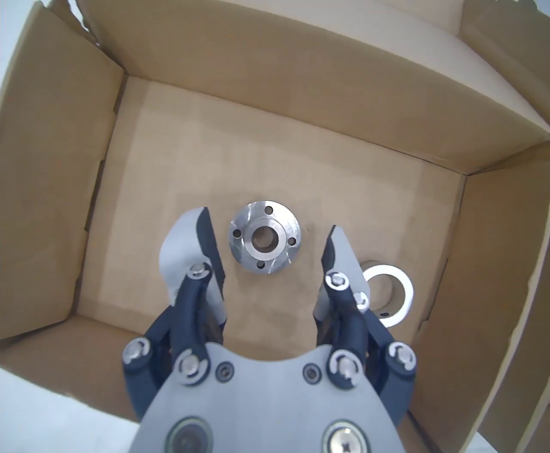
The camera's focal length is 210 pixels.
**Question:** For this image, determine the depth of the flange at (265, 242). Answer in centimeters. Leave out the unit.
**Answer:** 16.2

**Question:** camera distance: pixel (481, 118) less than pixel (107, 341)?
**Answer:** Yes.

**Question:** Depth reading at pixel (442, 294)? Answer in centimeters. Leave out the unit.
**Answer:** 16.2

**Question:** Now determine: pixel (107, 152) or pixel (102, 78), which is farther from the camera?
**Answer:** pixel (107, 152)

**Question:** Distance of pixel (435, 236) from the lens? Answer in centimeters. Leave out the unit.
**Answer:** 16.7

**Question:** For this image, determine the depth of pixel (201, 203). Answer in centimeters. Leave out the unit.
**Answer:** 16.2

